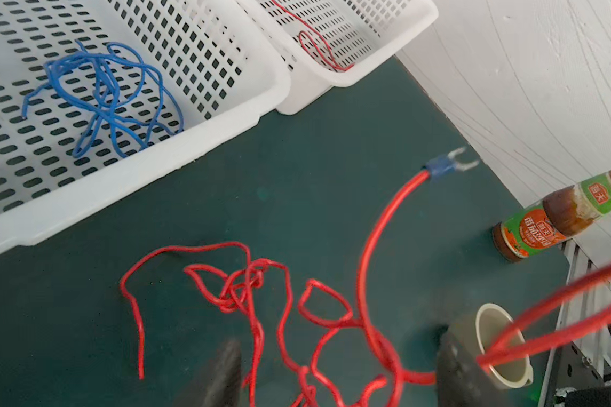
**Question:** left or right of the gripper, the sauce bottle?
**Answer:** I'd say right.

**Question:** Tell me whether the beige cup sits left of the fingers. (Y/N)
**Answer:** N.

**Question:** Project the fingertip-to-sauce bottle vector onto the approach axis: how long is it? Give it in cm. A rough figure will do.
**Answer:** 29 centimeters or so.

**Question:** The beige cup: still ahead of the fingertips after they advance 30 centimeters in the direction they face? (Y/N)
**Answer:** N.

